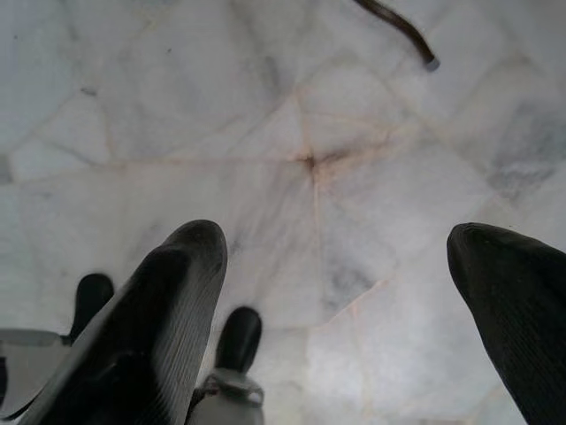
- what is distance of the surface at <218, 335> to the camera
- ~67.2 cm
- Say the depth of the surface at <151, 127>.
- ~70.9 cm
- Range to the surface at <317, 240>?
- ~68.8 cm
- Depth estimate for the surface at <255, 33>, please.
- ~73.3 cm
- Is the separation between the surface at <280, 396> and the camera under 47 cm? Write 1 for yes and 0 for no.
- 0
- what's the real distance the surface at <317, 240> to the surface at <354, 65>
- ~36.6 cm
